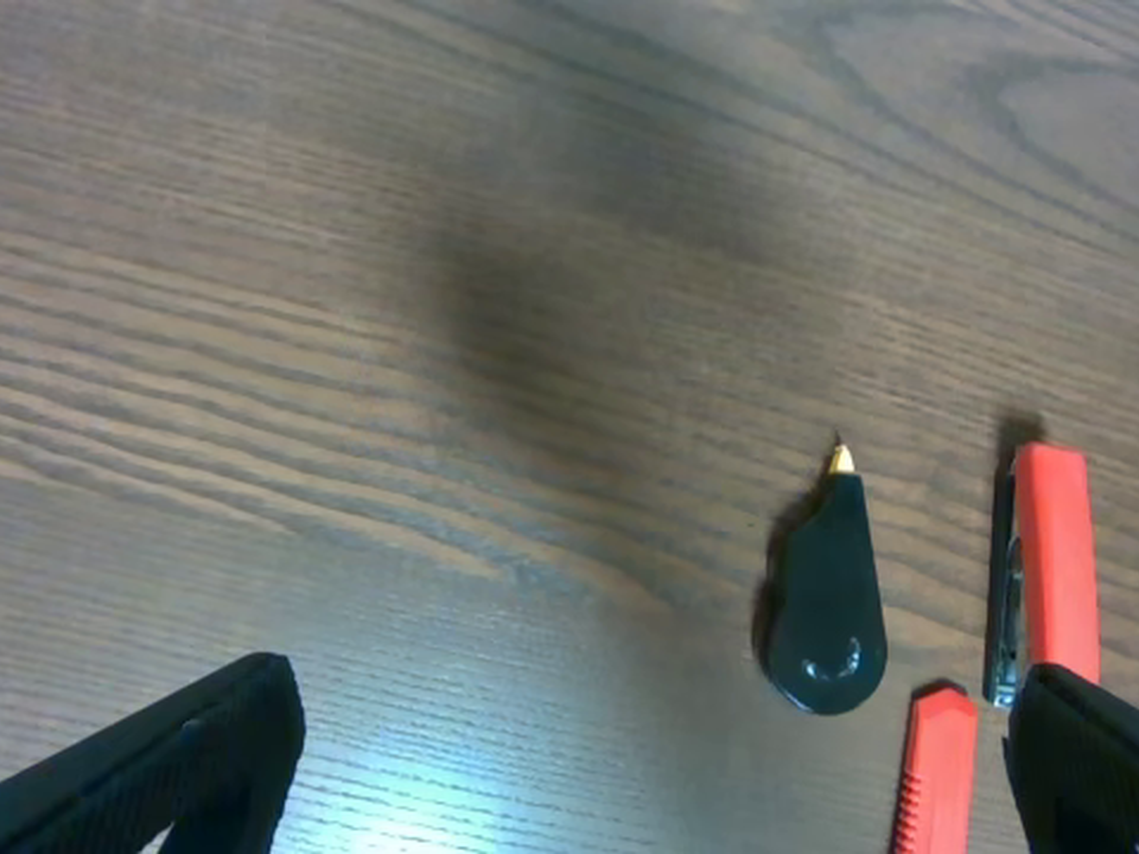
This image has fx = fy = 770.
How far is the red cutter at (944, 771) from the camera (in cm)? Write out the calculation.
True size ~ 2.6 cm
Edges: (905, 767), (971, 775)
Apparent size = sqrt((971 - 905)**2 + (775 - 767)**2) = 66 px
Distance from the camera = focal length * true size / apparent size = 770 * 2.6 / 66 = 30.3 cm
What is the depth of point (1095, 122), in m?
0.354
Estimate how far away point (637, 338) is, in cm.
30.2
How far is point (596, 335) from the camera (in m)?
0.300
